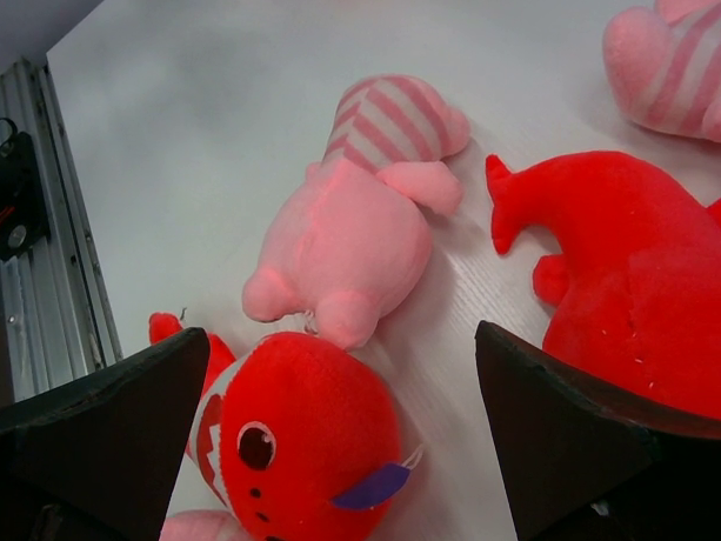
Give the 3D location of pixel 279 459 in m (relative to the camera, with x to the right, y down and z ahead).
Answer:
(-0.038, 0.089, 0.218)

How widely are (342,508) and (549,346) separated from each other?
124mm

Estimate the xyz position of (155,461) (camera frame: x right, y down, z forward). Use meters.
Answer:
(-0.049, 0.046, 0.110)

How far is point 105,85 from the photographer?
596mm

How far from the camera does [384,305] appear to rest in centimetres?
28.2

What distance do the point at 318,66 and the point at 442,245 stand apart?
0.236 m

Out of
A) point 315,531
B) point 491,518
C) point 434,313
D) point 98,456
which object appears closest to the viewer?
point 98,456

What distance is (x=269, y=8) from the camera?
1.681 feet

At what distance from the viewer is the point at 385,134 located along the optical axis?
0.300 metres

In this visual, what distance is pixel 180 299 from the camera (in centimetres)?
40.9

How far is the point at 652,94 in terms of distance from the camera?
0.846 ft

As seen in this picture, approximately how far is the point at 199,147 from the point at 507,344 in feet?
1.420

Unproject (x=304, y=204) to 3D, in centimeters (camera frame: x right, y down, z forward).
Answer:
(-3.6, -4.2, 29.7)

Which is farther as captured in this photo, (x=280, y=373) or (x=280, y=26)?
(x=280, y=26)

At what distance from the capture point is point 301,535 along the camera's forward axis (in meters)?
0.218

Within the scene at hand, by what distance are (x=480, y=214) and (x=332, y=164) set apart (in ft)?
0.357

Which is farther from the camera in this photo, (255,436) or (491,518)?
(491,518)

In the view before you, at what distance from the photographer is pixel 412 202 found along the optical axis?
0.963 ft

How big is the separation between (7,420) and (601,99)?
364 mm

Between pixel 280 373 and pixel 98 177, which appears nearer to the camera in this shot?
pixel 280 373

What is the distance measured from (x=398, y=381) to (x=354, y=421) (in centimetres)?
8.4

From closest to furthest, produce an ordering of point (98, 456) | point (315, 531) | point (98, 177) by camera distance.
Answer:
point (98, 456)
point (315, 531)
point (98, 177)

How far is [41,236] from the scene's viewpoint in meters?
0.525
